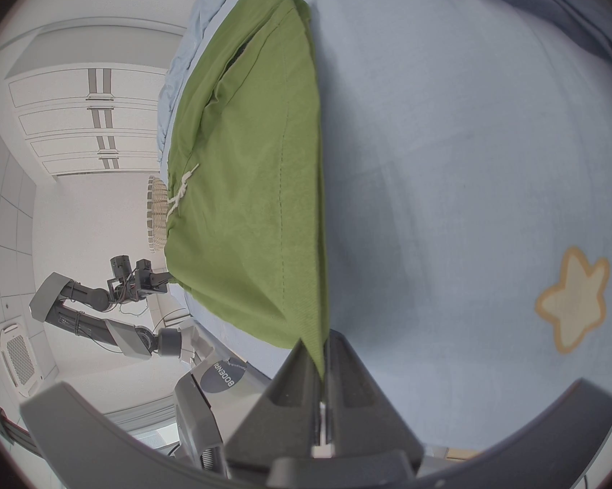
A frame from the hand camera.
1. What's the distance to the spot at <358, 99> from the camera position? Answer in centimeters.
around 7.4 cm
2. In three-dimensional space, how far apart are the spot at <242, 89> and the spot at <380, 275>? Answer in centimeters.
around 19.6 cm
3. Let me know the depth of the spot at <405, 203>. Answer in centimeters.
around 6.7 cm
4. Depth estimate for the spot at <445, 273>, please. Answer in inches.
around 2.3 in
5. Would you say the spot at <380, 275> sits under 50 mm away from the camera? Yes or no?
no
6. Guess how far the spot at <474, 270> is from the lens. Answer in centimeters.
around 5.1 cm
